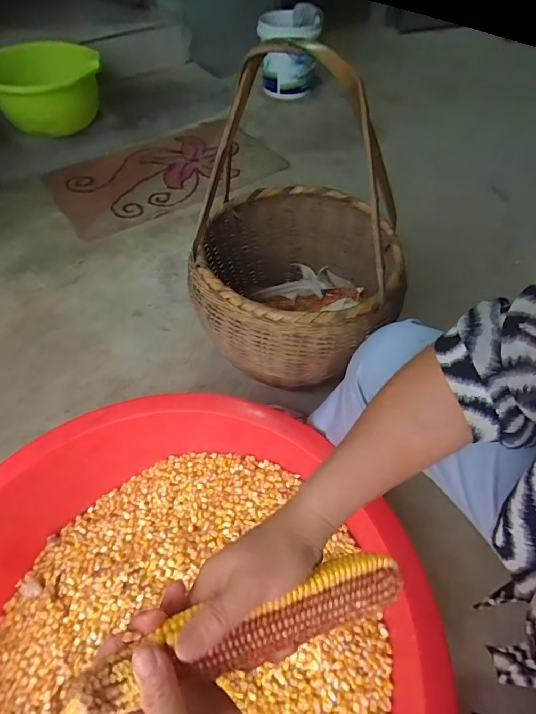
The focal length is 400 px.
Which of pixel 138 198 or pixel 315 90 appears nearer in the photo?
pixel 138 198

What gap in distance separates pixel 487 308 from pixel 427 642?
407 mm

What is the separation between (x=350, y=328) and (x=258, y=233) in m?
0.425

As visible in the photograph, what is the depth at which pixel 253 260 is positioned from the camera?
1012mm

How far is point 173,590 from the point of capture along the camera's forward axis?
10.78 inches

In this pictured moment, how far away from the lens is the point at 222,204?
820 mm

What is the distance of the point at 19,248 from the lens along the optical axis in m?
1.238

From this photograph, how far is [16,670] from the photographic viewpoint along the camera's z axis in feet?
1.906

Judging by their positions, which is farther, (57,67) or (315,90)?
(315,90)

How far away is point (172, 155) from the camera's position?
1.504 meters

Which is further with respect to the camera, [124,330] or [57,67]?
[57,67]

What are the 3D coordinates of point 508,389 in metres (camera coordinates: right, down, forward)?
(0.180, 0.024, 0.301)

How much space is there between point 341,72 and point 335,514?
0.529m

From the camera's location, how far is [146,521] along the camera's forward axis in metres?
0.689

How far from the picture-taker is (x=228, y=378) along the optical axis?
3.058 feet

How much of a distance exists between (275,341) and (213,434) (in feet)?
0.655

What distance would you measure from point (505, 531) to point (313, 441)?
0.348m

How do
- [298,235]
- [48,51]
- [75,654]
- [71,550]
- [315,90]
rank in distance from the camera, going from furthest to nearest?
[315,90], [48,51], [298,235], [71,550], [75,654]

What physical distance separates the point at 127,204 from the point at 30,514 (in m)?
1.017

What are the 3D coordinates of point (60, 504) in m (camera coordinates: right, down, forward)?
(-0.359, 0.255, 0.698)

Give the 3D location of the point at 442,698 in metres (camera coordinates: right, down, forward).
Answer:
(0.193, 0.378, 0.445)

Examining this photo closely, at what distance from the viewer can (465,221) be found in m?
1.213

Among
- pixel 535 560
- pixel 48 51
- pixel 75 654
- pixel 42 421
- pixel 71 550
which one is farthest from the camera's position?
pixel 48 51
